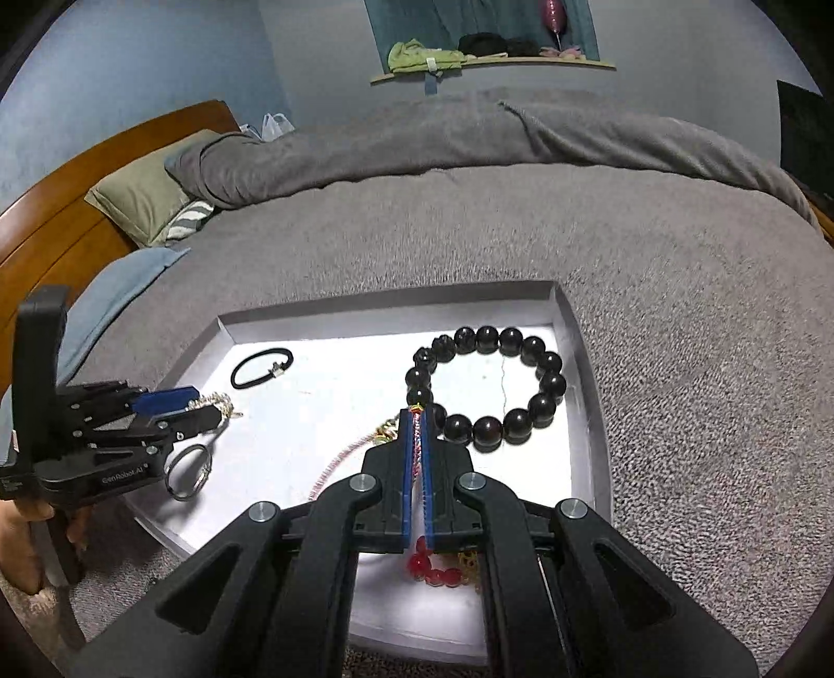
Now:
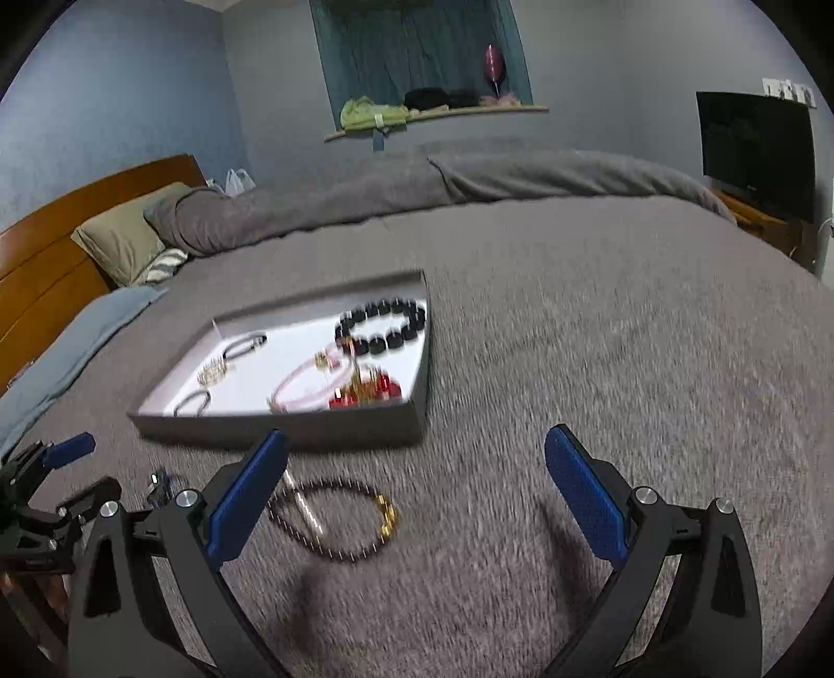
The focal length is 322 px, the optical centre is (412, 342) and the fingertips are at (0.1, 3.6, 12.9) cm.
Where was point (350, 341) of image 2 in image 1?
[437, 411]
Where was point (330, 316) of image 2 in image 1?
[395, 335]
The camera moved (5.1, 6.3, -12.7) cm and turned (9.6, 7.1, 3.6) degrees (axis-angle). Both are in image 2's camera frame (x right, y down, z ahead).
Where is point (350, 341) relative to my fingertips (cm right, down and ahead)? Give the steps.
In image 1: (437, 411)
Lens distortion: small
Corrected for the turn = (437, 411) rotated by (-9.6, -7.1, -3.6) degrees = (403, 469)
Shift in y = 469 - 341 = 128 px
Pixels from centre = 469 - 342 = 127 px
Depth = (focal length * move down - pixels from centre * move ahead) / shift = (322 * 6.3 - 127 * (-12.7)) / 128 = (2028.6 - (-1612.9)) / 128 = 3641.5 / 128 = 28.4 cm
Right of the camera ~ -5.6 cm
Down from the camera ~ 0.0 cm
From the fingertips = (right, down, depth) - fingertips = (-5.6, 0.0, 28.4) - (0.1, 3.6, 12.9) = (-5.7, -3.6, 15.5) cm
Would closing now pinch that exact spot? no
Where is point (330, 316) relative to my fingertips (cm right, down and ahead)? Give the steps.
In image 1: (395, 335)
Lens distortion: small
Corrected for the turn = (395, 335) rotated by (-9.6, -7.1, -3.6) degrees = (355, 392)
Shift in y = 392 - 316 = 76 px
Pixels from centre = 392 - 342 = 50 px
Depth = (focal length * move down - pixels from centre * move ahead) / shift = (322 * 6.3 - 50 * (-12.7)) / 76 = (2028.6 - (-635)) / 76 = 2663.6 / 76 = 35.0 cm
Right of the camera ~ -9.1 cm
Down from the camera ~ -2.8 cm
From the fingertips = (right, down, depth) - fingertips = (-9.1, -2.8, 35.0) - (0.1, 3.6, 12.9) = (-9.2, -6.4, 22.1) cm
Would closing now pinch that exact spot? no
